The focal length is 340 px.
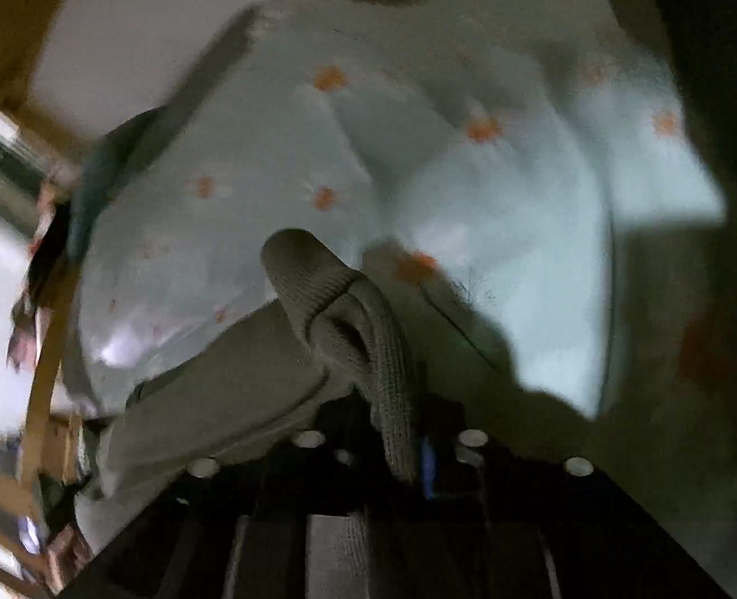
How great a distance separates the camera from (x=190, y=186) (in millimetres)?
349

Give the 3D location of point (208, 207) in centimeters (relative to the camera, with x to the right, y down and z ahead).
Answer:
(-17.7, -10.0, 33.3)

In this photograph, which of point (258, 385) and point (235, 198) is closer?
point (258, 385)

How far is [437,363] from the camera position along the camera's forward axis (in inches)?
6.15

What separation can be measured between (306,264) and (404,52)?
8.50 inches

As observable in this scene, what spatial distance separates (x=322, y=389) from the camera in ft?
0.540

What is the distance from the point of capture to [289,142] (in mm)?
274

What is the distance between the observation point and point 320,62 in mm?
265

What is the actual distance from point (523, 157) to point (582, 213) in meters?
0.048

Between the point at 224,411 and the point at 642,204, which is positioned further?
the point at 224,411

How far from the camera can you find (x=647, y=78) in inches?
4.64

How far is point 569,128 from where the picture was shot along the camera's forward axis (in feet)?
0.484

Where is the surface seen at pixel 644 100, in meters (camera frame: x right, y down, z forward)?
(0.158, -0.115, 0.120)

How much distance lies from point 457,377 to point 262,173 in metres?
0.253

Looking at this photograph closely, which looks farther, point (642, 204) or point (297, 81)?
point (297, 81)

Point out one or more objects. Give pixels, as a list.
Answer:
- daisy sheet [478, 179]

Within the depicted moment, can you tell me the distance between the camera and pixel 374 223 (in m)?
0.209

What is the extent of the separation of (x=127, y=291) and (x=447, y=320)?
1.587 feet
